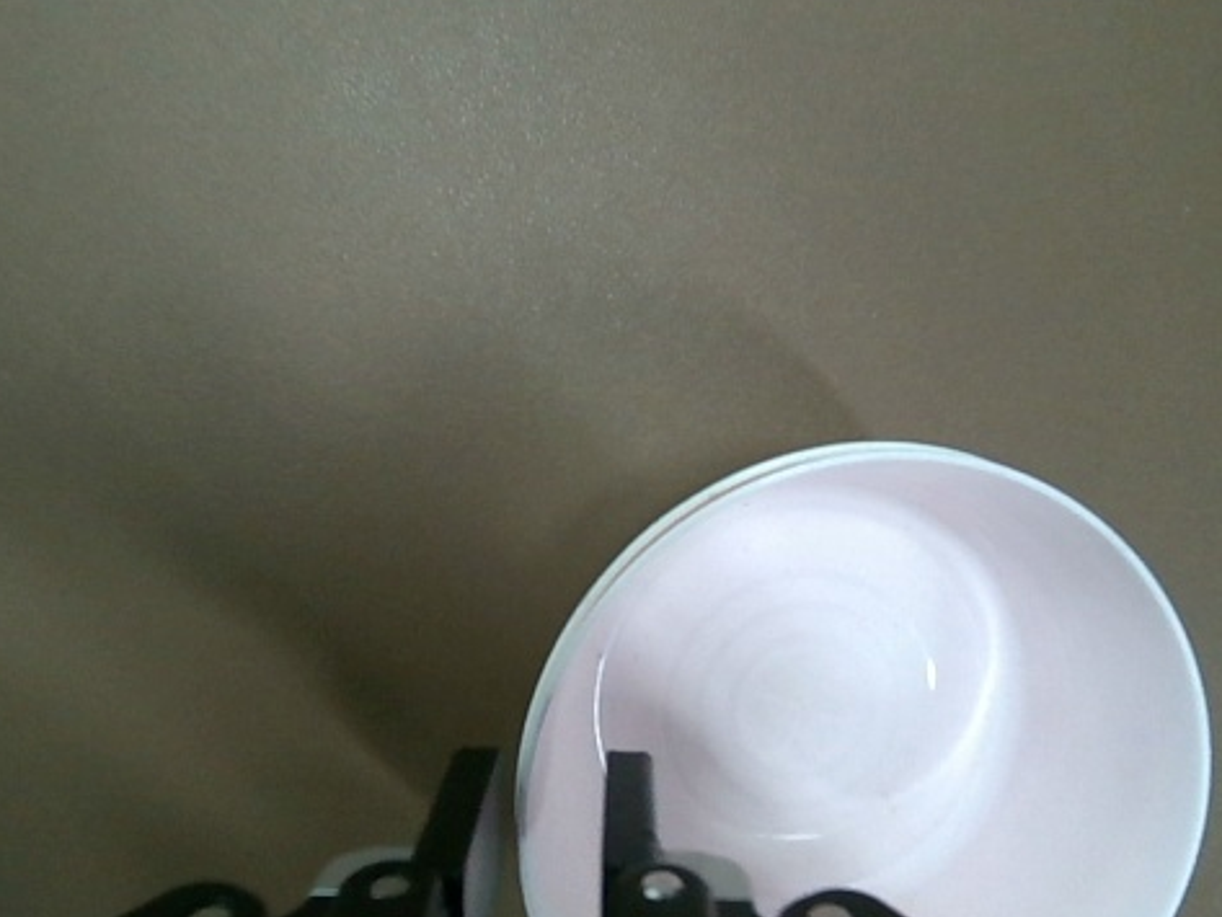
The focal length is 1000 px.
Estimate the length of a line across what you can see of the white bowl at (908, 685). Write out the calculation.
Actual size ≈ 11.7 cm
Edges: (524, 726), (1209, 740)
Apparent size = √((1209 − 524)² + (740 − 726)²) = 685 px
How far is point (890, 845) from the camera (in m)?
0.20
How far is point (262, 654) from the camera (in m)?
0.19
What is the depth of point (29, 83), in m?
0.17
